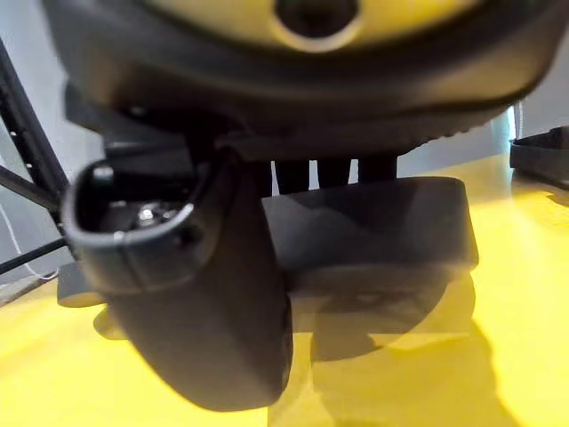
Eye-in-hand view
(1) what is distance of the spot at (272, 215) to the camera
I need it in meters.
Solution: Roughly 0.106 m from the viewpoint.
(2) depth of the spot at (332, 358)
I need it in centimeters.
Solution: That's 12.2 cm.
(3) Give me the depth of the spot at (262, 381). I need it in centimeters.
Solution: Somewhere near 6.6 cm.
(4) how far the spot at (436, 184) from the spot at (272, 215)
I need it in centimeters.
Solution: ~6.3 cm
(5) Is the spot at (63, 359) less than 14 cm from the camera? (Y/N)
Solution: N
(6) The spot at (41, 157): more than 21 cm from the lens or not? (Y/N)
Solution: Y
